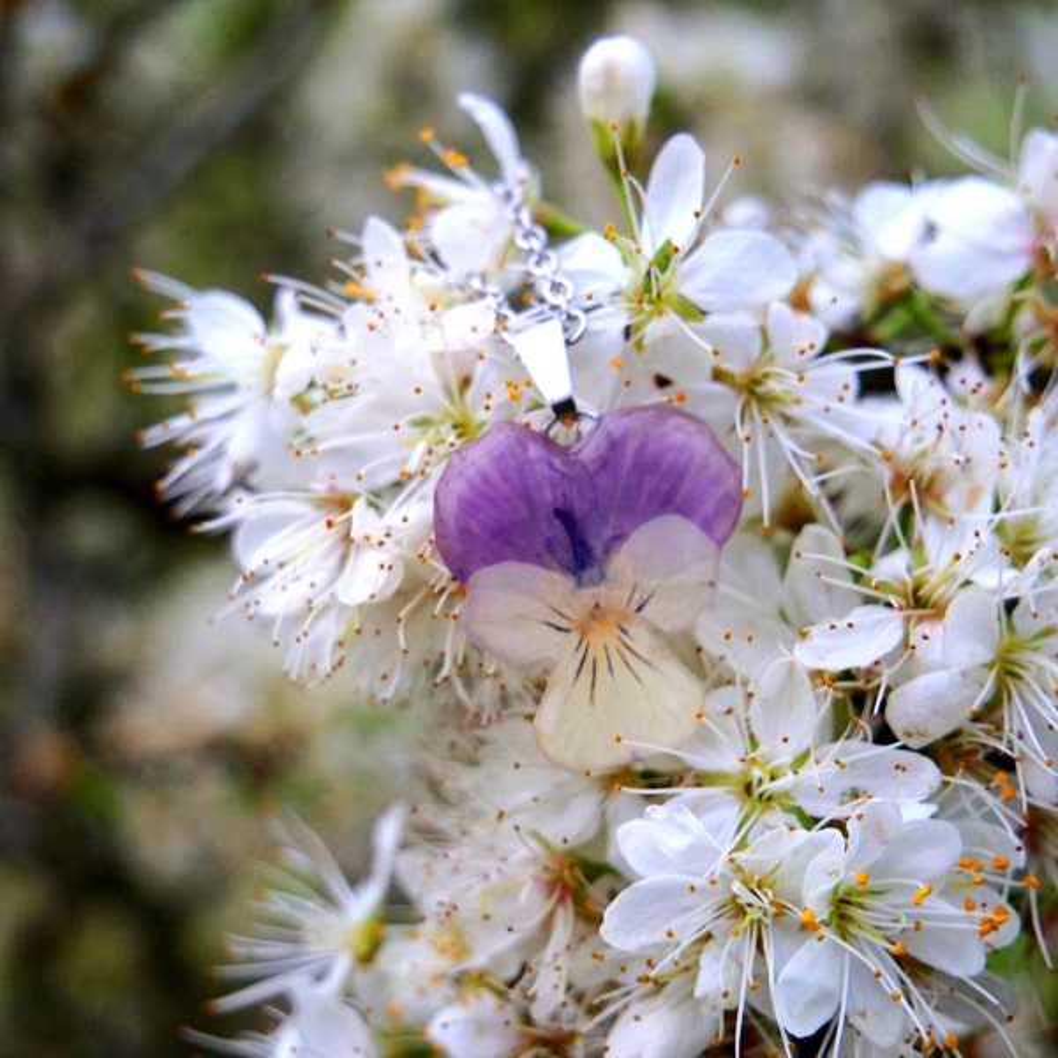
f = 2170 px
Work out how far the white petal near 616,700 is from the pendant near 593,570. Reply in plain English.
Roughly 0.9 cm.

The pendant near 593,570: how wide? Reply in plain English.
I'd put it at 2.1 cm.

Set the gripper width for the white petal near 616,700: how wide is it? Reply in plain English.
Probably around 1.0 cm.

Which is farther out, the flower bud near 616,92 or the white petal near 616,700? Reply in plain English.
The farther one is the flower bud.

